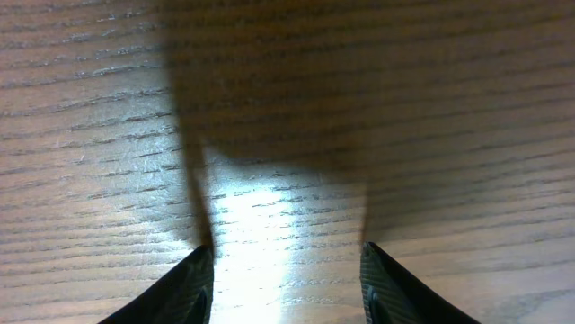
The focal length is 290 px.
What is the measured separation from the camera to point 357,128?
0.08 meters

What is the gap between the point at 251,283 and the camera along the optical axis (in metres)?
0.10

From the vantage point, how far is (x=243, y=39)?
6.6 cm

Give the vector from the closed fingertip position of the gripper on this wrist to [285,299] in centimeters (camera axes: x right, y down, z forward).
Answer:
(0.0, 1.8, 1.5)

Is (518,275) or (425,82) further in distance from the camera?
(518,275)

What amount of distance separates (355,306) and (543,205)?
75mm

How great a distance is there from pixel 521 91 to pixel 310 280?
0.284 feet

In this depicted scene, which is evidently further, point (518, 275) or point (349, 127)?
point (518, 275)

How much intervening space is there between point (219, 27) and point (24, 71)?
0.05m

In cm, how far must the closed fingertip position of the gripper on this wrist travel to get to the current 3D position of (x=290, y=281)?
1.4

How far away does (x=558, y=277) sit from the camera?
115mm

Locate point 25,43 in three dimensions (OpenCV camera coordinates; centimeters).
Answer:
(-5.6, -2.5, 6.3)

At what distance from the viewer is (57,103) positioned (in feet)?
0.23

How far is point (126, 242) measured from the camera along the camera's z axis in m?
0.09

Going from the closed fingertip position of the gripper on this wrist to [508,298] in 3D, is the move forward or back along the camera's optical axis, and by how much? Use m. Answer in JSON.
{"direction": "forward", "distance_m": 0.025}

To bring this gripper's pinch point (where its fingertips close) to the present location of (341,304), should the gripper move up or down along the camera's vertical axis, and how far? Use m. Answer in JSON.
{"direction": "down", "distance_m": 0.022}

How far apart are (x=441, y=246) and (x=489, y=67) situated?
0.06 metres

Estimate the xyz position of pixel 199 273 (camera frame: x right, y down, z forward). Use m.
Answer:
(-0.023, 0.031, 0.080)

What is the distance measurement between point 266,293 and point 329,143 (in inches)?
2.51

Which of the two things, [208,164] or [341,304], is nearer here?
[208,164]

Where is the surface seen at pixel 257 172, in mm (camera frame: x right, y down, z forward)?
(-8, 3, 83)

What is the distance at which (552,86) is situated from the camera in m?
0.08

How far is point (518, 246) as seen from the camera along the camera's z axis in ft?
0.34

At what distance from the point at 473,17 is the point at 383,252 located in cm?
6.4

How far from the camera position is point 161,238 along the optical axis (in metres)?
0.09
